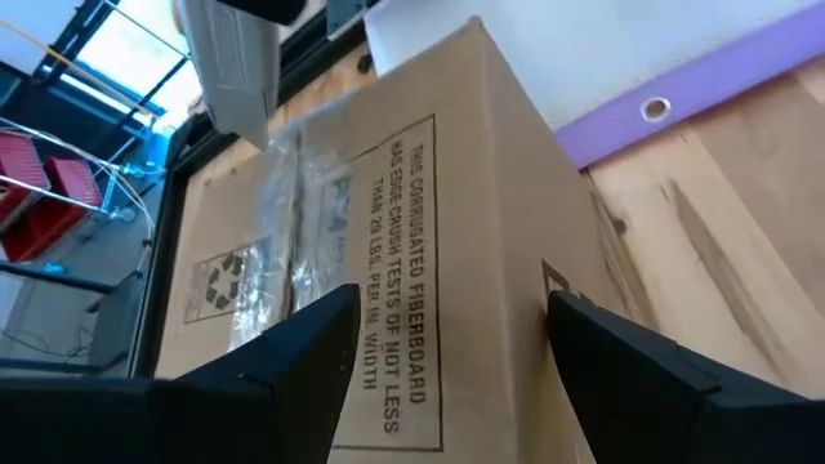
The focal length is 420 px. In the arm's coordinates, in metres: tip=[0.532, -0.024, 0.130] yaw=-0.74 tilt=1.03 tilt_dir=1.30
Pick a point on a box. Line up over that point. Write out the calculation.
Box: pixel (386, 258)
Where the gripper would land: (454, 309)
Offset right in the picture ≈ -0.016 m
Offset up in the picture ≈ 0.016 m
Picture right, in the arm's axes = (cos(yaw), sin(yaw)) = (cos(-0.74), sin(-0.74)) = (0.738, -0.674)
Picture up, in the arm's axes = (-sin(yaw), cos(yaw)) = (0.674, 0.738)
Move = offset right × picture right + offset up × picture up = -0.016 × (0.738, -0.674) + 0.016 × (0.674, 0.738) = (-0.001, 0.023) m
Goal = tip + move = (0.532, -0.024) + (-0.001, 0.023) = (0.531, -0.001) m
Distance to move = √((-0.001)² + 0.023²) = 0.023 m
Lined up before the move (within 0.02 m)? 0.023 ≥ 0.02, so no
